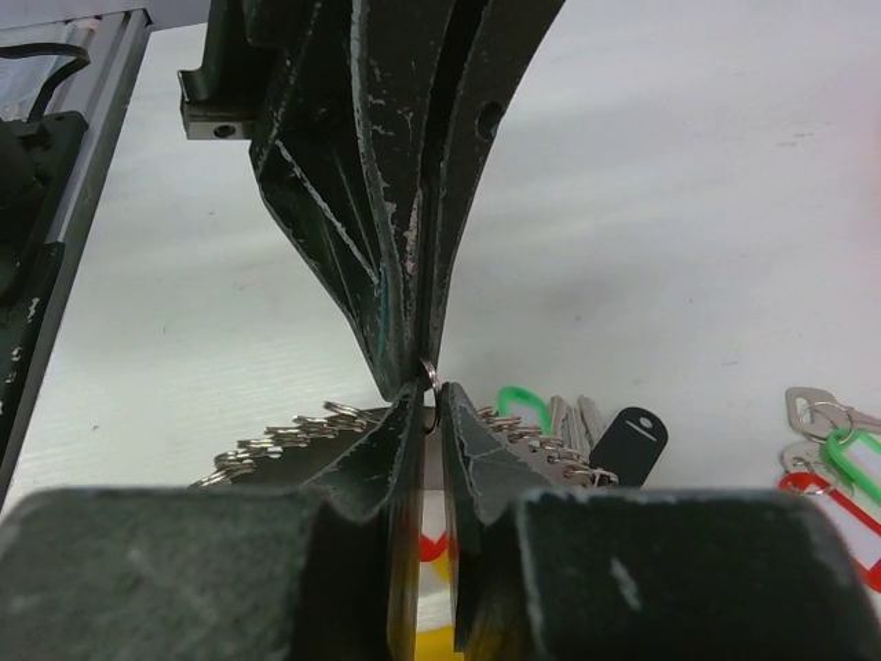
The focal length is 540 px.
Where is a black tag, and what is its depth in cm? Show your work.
Pixel: (628, 450)
Endpoints: (609, 429), (654, 462)
Span in the image = sqrt((654 - 609)^2 + (462 - 429)^2) = 56 px
True span ≈ 2.1 cm
Depth = focal length * true span / span in the image = 540 * 2.1 / 56 = 20.2 cm
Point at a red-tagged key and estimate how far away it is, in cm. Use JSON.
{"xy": [858, 529], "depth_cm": 3.2}
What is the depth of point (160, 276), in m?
0.302
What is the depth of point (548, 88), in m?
0.393
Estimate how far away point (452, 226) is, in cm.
13.8
